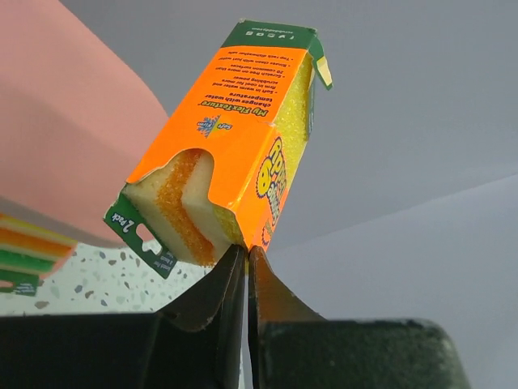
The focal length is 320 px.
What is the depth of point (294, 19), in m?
0.377
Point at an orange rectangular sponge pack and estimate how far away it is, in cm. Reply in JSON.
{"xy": [207, 188], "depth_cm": 12.2}
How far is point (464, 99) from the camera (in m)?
0.531
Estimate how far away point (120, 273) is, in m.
0.643
